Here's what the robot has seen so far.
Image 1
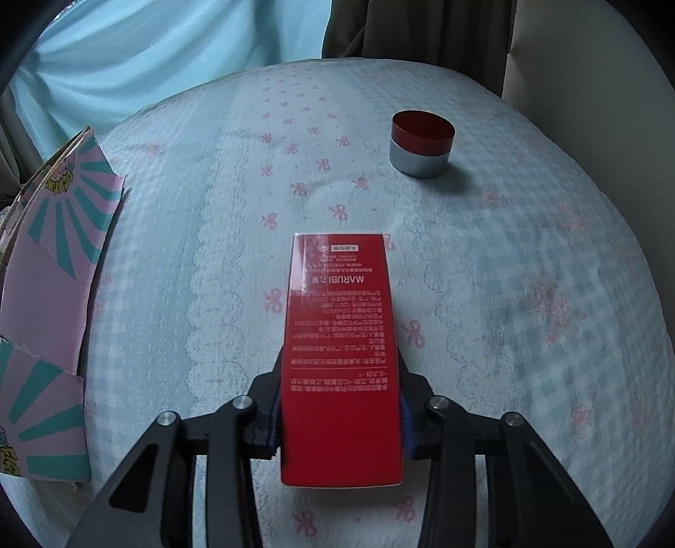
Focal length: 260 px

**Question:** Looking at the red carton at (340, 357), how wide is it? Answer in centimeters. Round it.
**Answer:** 4 cm

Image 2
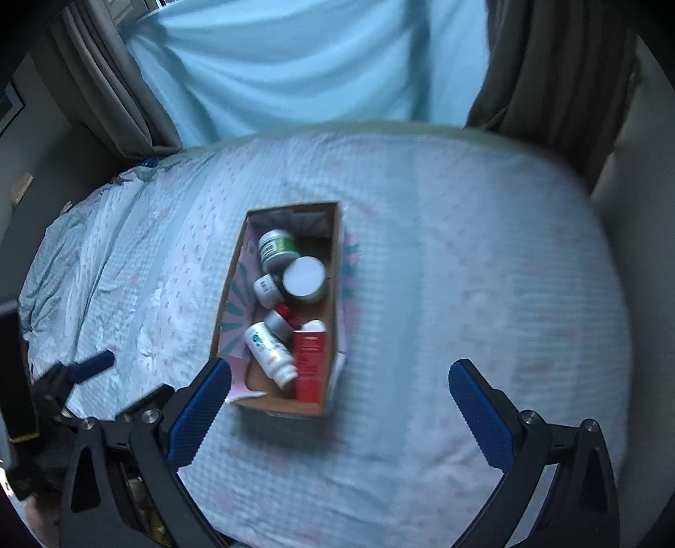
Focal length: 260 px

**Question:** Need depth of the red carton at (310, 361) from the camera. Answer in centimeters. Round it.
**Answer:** 35 cm

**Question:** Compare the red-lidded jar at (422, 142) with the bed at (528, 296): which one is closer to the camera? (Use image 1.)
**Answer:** The bed

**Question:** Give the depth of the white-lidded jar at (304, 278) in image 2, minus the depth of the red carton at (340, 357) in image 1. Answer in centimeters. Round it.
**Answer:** 33 cm

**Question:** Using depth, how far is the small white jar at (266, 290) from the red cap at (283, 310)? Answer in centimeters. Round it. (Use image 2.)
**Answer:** 4 cm

